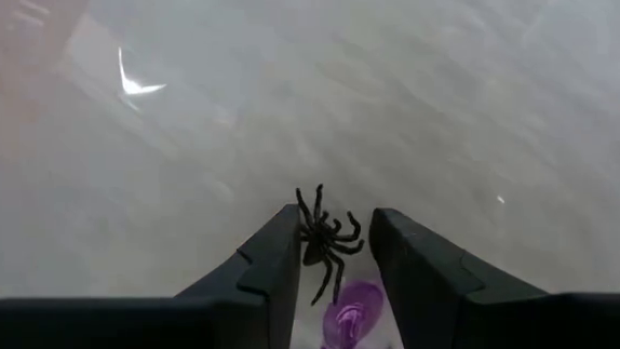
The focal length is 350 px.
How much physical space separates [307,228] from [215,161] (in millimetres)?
32

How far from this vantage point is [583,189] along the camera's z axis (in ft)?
0.275

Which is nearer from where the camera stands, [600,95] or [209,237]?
[600,95]

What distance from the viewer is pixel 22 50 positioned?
0.110 m

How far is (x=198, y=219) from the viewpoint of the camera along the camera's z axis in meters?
0.103

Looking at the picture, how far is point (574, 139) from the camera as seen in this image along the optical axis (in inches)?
3.27

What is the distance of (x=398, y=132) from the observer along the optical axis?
9.0cm

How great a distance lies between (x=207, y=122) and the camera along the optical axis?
10.0cm

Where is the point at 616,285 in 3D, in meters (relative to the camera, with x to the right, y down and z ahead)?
(0.074, 0.027, 0.085)

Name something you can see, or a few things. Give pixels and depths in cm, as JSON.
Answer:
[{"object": "purple trinket", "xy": [346, 305], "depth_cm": 9.9}]

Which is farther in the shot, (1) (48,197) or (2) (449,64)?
(1) (48,197)

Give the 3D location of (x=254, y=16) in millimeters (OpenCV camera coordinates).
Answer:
(-15, -43, 94)

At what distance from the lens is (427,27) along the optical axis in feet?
0.283

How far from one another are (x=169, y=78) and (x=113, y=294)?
7.0cm

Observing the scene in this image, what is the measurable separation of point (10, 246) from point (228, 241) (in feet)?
0.260

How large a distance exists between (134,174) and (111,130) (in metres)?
0.015

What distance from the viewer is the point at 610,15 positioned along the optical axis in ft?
0.259
